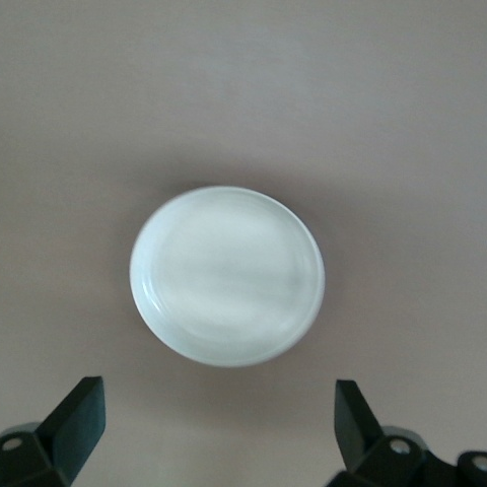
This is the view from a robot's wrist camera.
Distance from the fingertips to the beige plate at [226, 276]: 264 mm.
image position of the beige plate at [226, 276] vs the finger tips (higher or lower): Higher.
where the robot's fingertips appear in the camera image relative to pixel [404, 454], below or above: Above.
